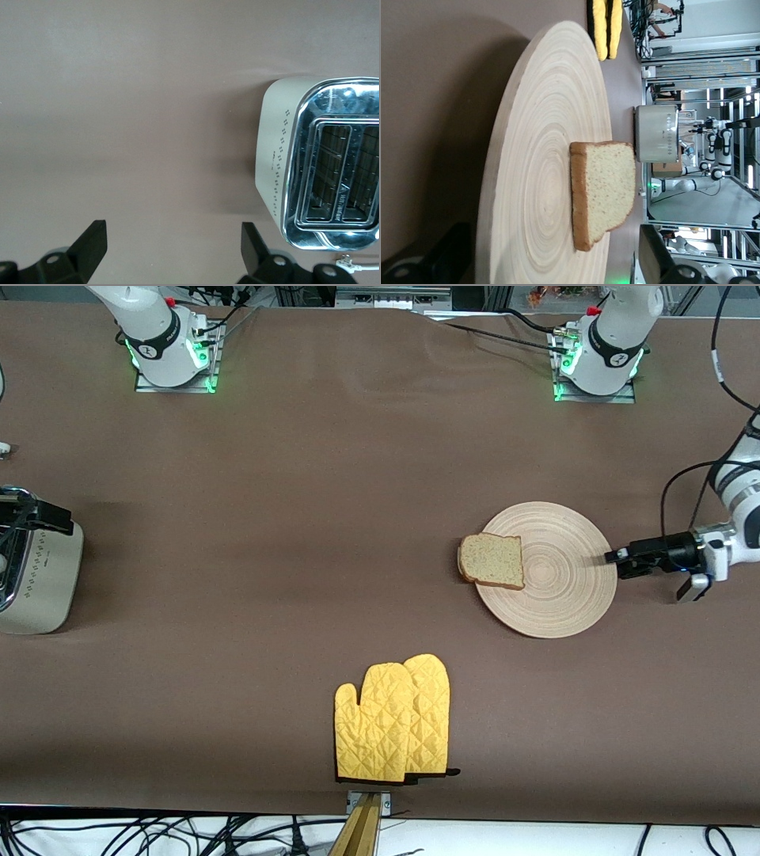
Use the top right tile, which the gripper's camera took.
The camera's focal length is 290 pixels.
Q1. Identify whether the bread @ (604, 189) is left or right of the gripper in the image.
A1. Right

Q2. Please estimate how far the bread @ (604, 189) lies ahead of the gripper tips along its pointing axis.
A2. ~16.9 centimetres

